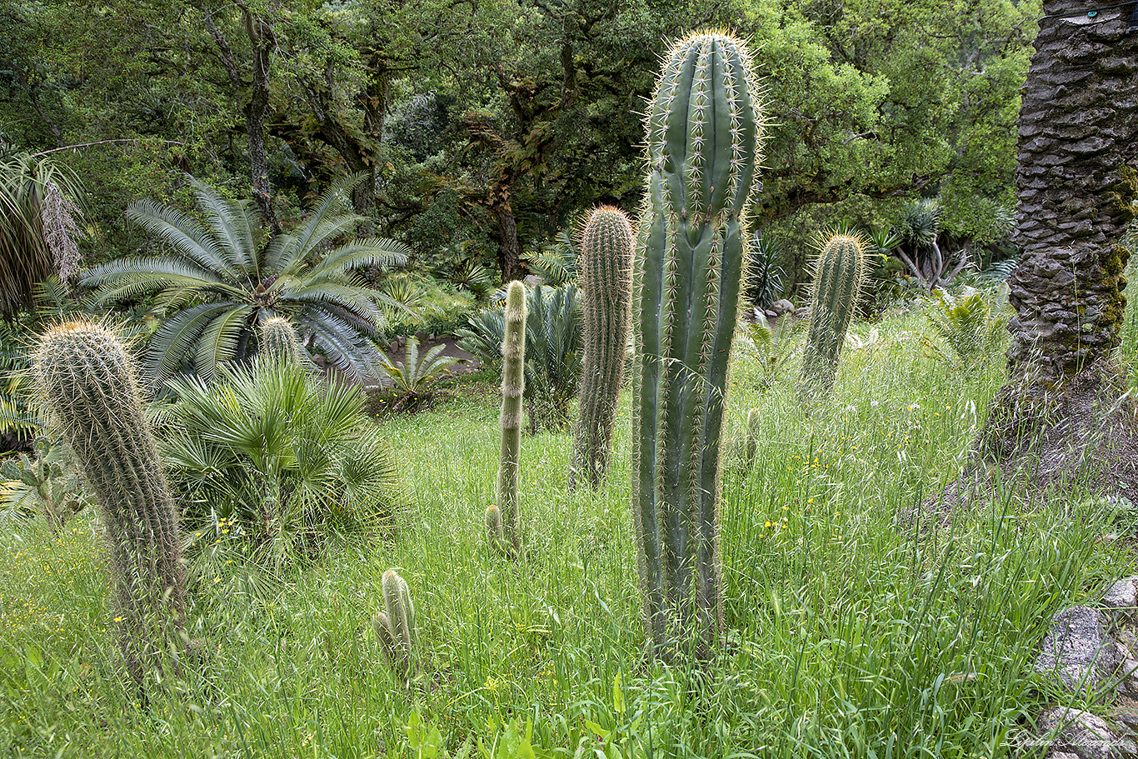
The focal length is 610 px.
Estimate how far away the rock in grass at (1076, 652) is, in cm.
183.5
